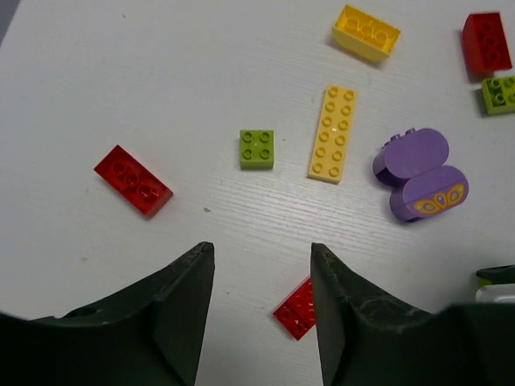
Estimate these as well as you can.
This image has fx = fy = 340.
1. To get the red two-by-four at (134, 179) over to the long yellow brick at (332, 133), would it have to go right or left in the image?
Right
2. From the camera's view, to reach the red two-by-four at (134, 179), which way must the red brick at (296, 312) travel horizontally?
Left
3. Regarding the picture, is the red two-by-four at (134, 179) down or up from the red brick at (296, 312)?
Up
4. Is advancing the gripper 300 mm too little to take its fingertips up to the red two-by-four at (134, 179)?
No
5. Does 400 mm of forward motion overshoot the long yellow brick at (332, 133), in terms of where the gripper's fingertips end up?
Yes
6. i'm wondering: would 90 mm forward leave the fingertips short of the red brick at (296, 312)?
No
